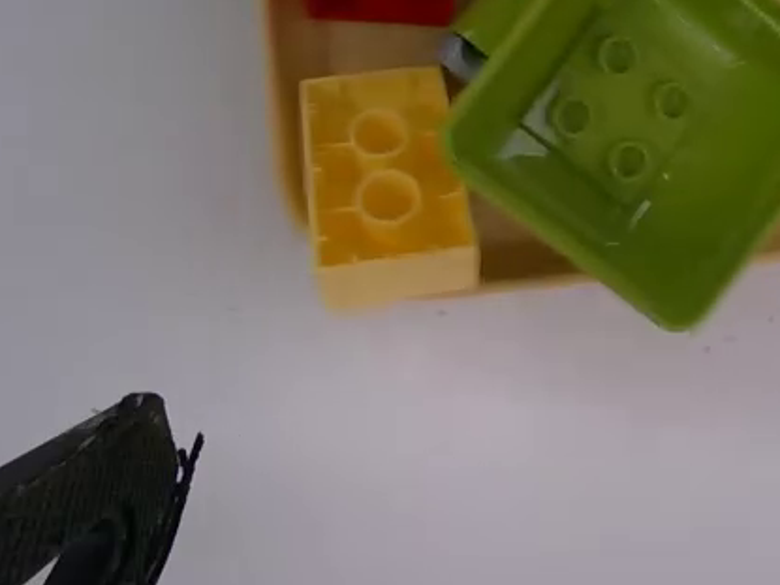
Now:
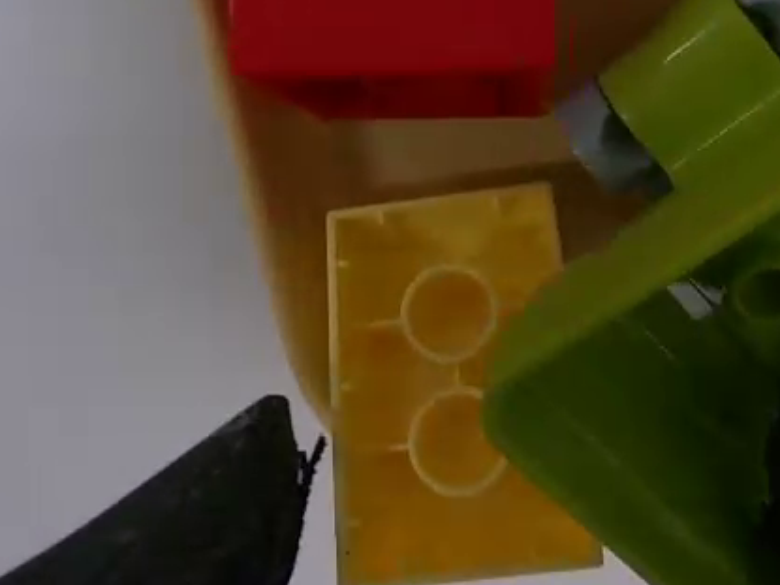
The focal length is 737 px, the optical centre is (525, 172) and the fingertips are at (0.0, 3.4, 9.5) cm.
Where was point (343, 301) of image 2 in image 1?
[313, 130]
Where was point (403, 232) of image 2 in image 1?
[348, 99]
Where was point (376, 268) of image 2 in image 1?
[339, 114]
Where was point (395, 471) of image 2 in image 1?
[350, 221]
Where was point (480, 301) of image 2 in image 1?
[398, 133]
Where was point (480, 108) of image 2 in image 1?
[404, 11]
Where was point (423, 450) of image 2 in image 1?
[365, 204]
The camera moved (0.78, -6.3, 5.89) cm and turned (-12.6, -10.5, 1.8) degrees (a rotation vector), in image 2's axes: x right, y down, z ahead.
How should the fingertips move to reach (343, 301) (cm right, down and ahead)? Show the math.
In image 1: (313, 130)
Lens distortion: small
Corrected for the turn = (313, 130) rotated by (12.6, 10.5, -1.8) degrees = (445, -29)
Parallax in y = -29 - 301 = -330 px
Pixels from centre = -29 - 172 = -201 px
Depth = (focal length × move down - pixels from centre × move ahead) / parallax = (737 × (-6.3) - (-201) × 5.89) / (-330) = (-4643.1 - (-1183.89)) / (-330) = -3459.21 / (-330) = 10.5 cm
Right of the camera = (x - centre x) × depth / focal length = (343 - 525) × 10.5 / 737 = -2.6 cm
Down from the camera = (y - centre y) × depth / focal length = (301 - 172) × 10.5 / 737 = 1.8 cm
From the fingertips = (right, down, depth) - fingertips = (-2.6, 1.8, 10.5) - (0.0, 3.4, 9.5) = (-2.6, -1.6, 1.0) cm
Between the fingers? no
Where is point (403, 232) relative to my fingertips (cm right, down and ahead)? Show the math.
In image 1: (348, 99)
Lens distortion: small
Corrected for the turn = (348, 99) rotated by (12.6, 10.5, -1.8) degrees = (477, -63)
Parallax in y = -63 - 232 = -295 px
Pixels from centre = -63 - 172 = -235 px
Depth = (focal length × move down - pixels from centre × move ahead) / parallax = (737 × (-6.3) - (-235) × 5.89) / (-295) = (-4643.1 - (-1384.15)) / (-295) = -3258.95 / (-295) = 11.0 cm
Right of the camera = (x - centre x) × depth / focal length = (403 - 525) × 11.0 / 737 = -1.8 cm
Down from the camera = (y - centre y) × depth / focal length = (232 - 172) × 11.0 / 737 = 0.9 cm
From the fingertips = (right, down, depth) - fingertips = (-1.8, 0.9, 11.0) - (0.0, 3.4, 9.5) = (-1.8, -2.5, 1.5) cm
Between the fingers? no
